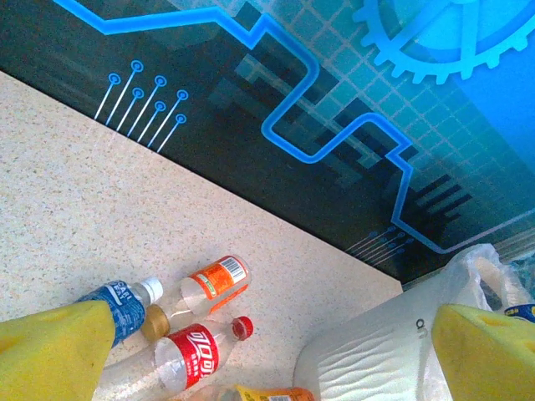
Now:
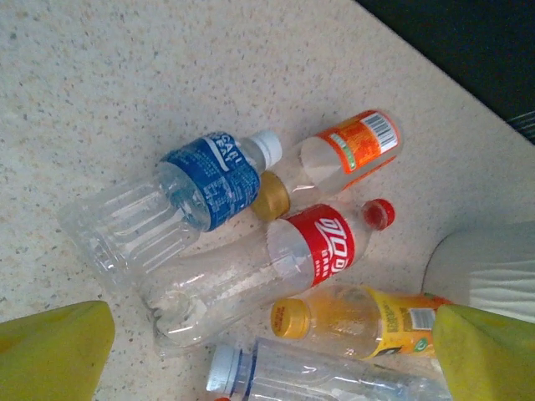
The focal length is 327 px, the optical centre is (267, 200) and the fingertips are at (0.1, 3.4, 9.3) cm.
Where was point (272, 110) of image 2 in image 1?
[159, 262]
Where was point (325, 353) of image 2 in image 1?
out of view
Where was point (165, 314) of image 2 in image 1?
out of view
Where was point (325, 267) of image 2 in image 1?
[195, 368]
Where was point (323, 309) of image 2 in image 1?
out of view
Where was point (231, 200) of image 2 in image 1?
[123, 324]
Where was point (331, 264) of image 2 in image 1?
[200, 365]
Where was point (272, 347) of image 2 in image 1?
out of view
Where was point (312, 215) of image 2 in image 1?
[185, 331]
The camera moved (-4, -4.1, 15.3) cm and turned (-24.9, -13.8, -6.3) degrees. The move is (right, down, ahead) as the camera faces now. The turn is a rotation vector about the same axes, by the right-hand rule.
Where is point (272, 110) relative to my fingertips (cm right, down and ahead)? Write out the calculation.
Same point in image 1: (159, 262)
Lens distortion: small
Corrected for the turn = (159, 262) rotated by (24.9, 13.8, 6.3) degrees = (243, 110)
Parallax in x = 243 - 272 = -29 px
Pixels from centre = 243 - 267 = -24 px
Depth = (focal length × move right - pixels from centre × move ahead) / parallax = (327 × (-4) - (-24) × 15.3) / (-29) = (-1308 - (-367.2)) / (-29) = -940.8 / (-29) = 32.4 cm
Right of the camera = (x - centre x) × depth / focal length = (272 - 267) × 32.4 / 327 = 0.5 cm
Down from the camera = (y - centre y) × depth / focal length = (110 - 200) × 32.4 / 327 = -8.9 cm
Offset = (right, down, depth) - fingertips = (0.5, -8.9, 32.4) - (0.1, 3.4, 9.3) = (0.4, -12.3, 23.1) cm
Between the fingers? no
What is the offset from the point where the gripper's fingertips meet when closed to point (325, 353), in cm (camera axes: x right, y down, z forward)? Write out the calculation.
Same point in image 1: out of view, so can't triangulate
Depth ≈ 25.5 cm
Right of the camera ≈ 4.6 cm
Down from the camera ≈ 12.1 cm
Offset = (right, down, depth) - fingertips = (4.6, 12.1, 25.5) - (0.1, 3.4, 9.3) = (4.5, 8.7, 16.2) cm
Between the fingers? no
